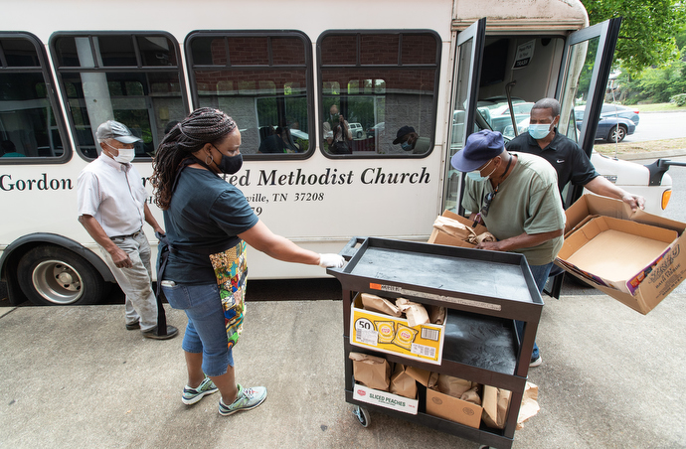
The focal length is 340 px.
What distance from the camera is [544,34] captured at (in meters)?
3.14

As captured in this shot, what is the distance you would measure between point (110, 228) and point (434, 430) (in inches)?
108

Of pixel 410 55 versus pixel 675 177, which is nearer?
pixel 410 55

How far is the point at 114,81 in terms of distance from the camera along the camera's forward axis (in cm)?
295

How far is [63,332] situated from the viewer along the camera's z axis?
3146 mm

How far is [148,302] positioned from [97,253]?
857mm

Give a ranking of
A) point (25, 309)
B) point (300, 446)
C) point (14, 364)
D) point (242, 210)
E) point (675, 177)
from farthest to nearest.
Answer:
point (675, 177)
point (25, 309)
point (14, 364)
point (300, 446)
point (242, 210)

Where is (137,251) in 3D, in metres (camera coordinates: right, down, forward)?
(-1.69, 0.23, 2.81)

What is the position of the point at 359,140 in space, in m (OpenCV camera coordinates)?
(0.15, -0.78, 3.18)

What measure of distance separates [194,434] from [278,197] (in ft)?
6.45

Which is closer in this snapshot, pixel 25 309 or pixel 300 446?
pixel 300 446

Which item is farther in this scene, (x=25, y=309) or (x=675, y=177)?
(x=675, y=177)

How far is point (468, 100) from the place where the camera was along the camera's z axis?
2910 mm

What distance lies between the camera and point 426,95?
10.2 ft

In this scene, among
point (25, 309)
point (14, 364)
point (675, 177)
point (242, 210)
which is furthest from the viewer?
point (675, 177)

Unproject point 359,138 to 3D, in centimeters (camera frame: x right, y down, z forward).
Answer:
(15, -80, 317)

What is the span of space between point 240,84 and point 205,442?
8.95 feet

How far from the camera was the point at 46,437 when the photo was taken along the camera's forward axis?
7.04 feet

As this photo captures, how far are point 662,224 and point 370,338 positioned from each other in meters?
1.99

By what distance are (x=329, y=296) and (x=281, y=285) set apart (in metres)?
0.70

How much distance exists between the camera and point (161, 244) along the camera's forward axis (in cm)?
201

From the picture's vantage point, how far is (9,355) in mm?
2855

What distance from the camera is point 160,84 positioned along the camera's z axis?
2.98 m
